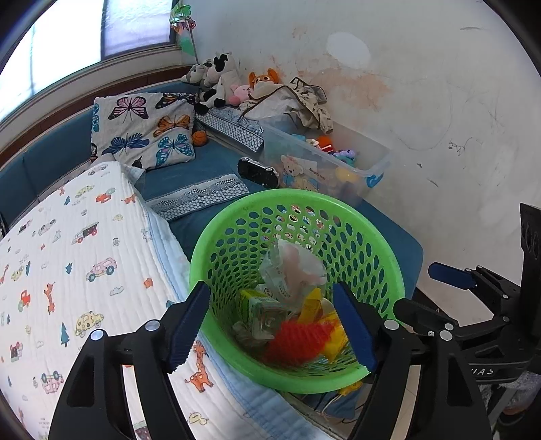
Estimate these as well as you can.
Operator: For this image, determine the depth of the point at column 353, row 206. Use millimetres. Reply in plain English.
Robot: 728 mm from the camera.
Operator: How far away does the point at column 185, row 169 sit from the point where this was shot (millimetres)? Reply in plain English.
Robot: Looks like 868 mm.
Operator: What's the range from the camera to the point at column 375, row 191 (millimetres)? Reply in plain English.
Robot: Somewhere near 787 mm.
Operator: Which has more distance from the camera: the point at column 362, row 212 or the point at column 322, row 380? Reply in plain English.
Robot: It's the point at column 362, row 212.
Operator: How far away does the point at column 342, row 373 sit from the point where this was shot (millimetres)? Reply in plain English.
Robot: 163 mm or so.
Operator: How far does the point at column 369, row 110 lie from the point of view of this shot (millimetres)? Reply in plain English.
Robot: I'd estimate 632 mm.
